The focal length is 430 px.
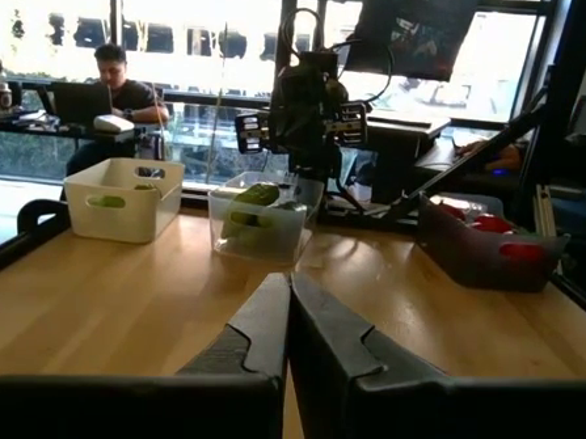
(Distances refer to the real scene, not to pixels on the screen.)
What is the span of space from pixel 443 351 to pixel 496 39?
10.921 feet

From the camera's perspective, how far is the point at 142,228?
0.587m

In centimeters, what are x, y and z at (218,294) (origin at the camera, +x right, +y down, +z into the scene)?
(-8.7, 8.6, 48.5)

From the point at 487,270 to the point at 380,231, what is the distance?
216mm

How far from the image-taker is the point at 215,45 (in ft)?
9.967

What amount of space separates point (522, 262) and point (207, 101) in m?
2.881

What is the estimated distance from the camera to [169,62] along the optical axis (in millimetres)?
3065

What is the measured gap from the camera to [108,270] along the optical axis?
502 mm

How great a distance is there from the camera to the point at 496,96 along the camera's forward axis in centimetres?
330.8

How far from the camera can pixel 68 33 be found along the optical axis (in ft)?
9.703

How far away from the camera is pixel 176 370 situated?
1.164 ft

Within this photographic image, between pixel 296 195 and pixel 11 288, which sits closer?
pixel 11 288

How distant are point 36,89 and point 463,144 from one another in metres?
2.278

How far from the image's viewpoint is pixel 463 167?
738mm

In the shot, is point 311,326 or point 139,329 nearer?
point 311,326

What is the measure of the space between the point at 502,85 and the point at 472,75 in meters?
0.240

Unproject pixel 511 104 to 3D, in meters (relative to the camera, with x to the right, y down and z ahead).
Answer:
(1.621, -0.861, 3.322)

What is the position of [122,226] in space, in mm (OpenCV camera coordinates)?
(-243, 9, 584)

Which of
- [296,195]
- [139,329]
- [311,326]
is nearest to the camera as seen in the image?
[311,326]

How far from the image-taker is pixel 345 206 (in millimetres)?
804

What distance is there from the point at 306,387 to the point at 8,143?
4059 millimetres

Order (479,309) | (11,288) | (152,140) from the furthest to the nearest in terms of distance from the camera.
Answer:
(152,140) → (479,309) → (11,288)
